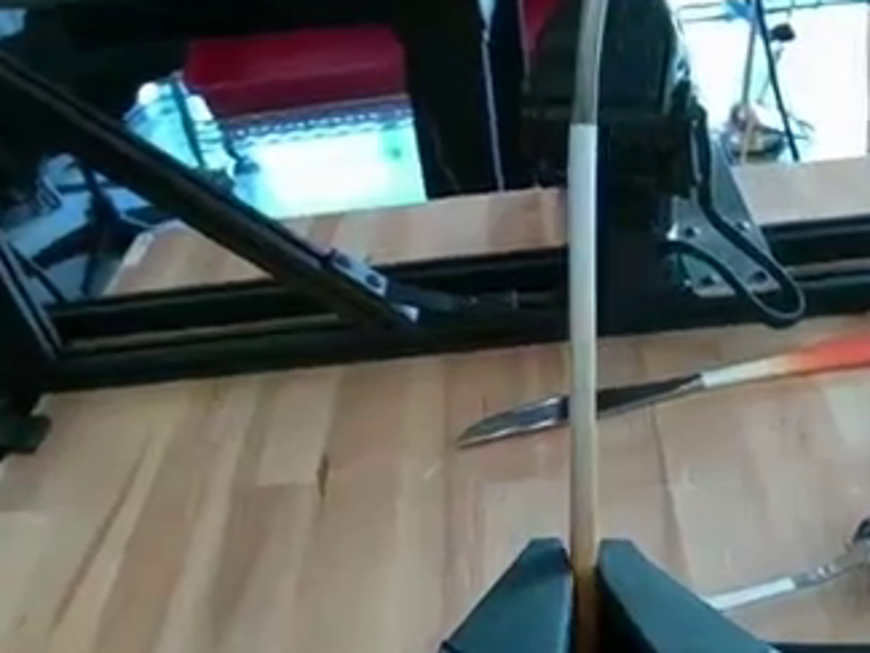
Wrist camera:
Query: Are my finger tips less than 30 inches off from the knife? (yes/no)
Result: yes
